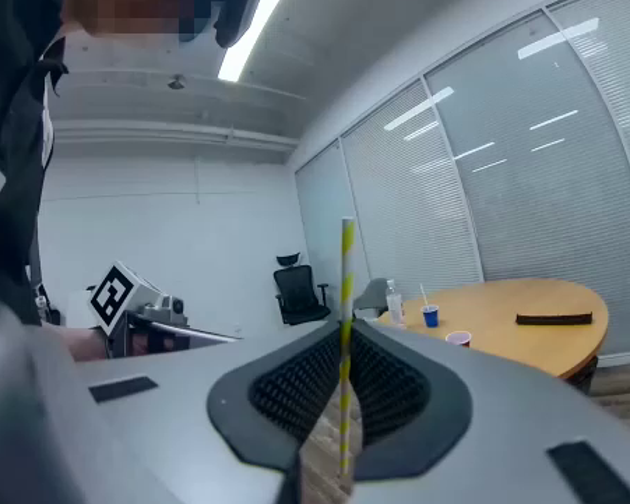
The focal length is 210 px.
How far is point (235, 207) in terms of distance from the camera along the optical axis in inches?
113.50

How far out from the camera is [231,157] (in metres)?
2.89

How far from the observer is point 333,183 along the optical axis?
7.949 ft

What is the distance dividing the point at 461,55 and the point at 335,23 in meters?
1.64

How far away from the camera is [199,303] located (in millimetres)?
2600

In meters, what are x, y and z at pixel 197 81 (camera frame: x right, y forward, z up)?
(-1.609, 2.065, 2.083)

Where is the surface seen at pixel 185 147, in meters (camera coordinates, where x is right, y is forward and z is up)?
(-1.900, 2.604, 1.403)

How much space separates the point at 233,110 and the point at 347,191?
2.16m

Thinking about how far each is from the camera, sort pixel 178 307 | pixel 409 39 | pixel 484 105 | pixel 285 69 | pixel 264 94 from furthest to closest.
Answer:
1. pixel 264 94
2. pixel 285 69
3. pixel 409 39
4. pixel 484 105
5. pixel 178 307

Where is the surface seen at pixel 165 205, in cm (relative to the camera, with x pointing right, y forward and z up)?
(-196.5, 249.3, 53.2)

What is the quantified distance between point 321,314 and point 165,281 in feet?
6.46

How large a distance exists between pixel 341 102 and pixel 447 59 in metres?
1.31

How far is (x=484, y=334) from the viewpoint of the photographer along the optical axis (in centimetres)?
58.9

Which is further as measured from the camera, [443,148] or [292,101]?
[292,101]

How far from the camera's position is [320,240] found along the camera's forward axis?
9.303 feet

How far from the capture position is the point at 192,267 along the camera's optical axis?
2.60 meters

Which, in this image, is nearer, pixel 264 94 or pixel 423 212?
pixel 423 212

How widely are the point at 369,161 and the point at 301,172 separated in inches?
53.73

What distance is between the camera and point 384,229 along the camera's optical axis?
190.1 cm

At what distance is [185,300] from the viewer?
8.314 ft

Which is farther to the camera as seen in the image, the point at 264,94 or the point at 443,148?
the point at 264,94

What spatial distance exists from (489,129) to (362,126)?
1.26 m

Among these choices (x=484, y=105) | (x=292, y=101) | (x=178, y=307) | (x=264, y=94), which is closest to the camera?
(x=178, y=307)
